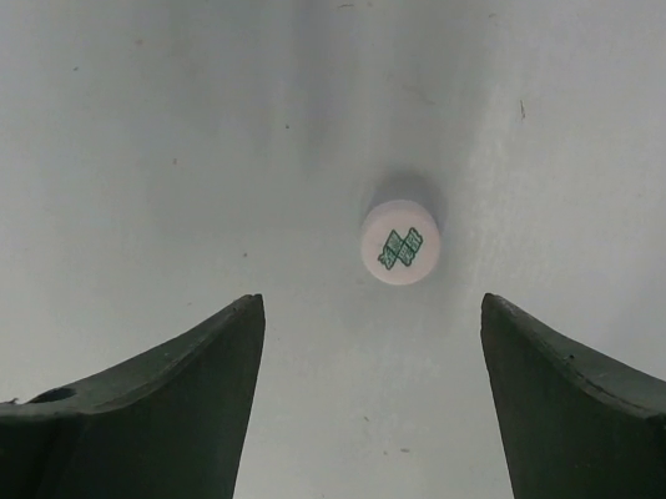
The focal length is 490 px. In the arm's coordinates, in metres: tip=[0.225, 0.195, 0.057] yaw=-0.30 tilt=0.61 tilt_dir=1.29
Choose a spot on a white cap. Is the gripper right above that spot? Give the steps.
White cap: pixel (400, 238)
Where the gripper would land: (373, 272)
Error right in the image ≈ 0.010 m
Error up in the image ≈ 0.014 m
Image right, in the arm's axes = (cos(yaw), sin(yaw)) = (cos(-0.30), sin(-0.30)) = (0.955, -0.296)
Image up, in the arm's axes = (-sin(yaw), cos(yaw)) = (0.296, 0.955)
Move = error right × image right + error up × image up = 0.010 × (0.955, -0.296) + 0.014 × (0.296, 0.955) = (0.014, 0.010) m
New position = tip + move = (0.225, 0.195) + (0.014, 0.010) = (0.239, 0.205) m
Length of the move = √(0.014² + 0.010²) = 0.017 m
Lined up (within 0.02 m)? 0.017 < 0.02, so yes
